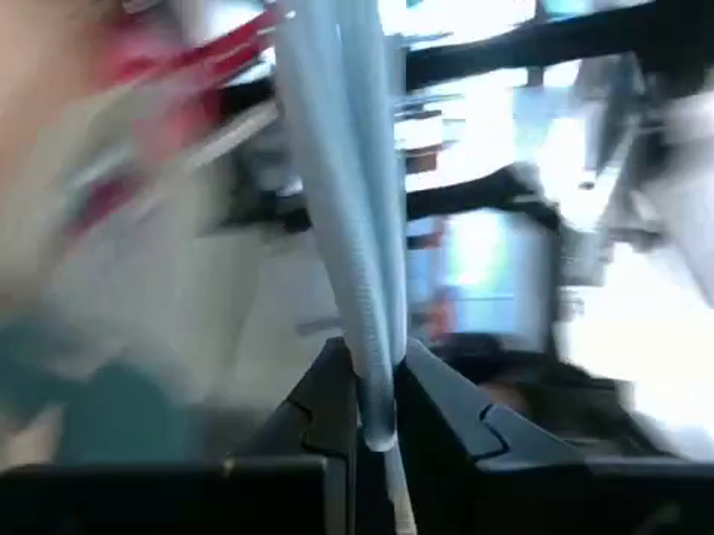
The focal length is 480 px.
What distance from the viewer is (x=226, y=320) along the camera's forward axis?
1.774 ft

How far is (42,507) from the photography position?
0.035m

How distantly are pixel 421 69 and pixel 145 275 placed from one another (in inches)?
14.45

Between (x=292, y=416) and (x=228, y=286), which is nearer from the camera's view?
(x=292, y=416)

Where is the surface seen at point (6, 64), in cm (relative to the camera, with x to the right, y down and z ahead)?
(-22.6, -13.1, 29.5)

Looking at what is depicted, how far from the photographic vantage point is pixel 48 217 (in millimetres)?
326

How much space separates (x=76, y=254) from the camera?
1.152ft

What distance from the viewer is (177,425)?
420mm

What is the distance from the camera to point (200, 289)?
0.497m

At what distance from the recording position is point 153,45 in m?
0.431

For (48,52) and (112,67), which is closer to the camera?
(48,52)

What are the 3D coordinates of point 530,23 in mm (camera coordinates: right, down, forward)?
(183, -260, 522)

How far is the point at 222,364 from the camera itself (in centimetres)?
51.4

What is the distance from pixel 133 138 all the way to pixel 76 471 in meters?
0.428

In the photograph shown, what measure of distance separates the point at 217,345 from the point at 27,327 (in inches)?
8.74

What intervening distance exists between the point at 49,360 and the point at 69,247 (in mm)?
83

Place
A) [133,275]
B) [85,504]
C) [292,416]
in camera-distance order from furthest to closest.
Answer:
[133,275], [292,416], [85,504]
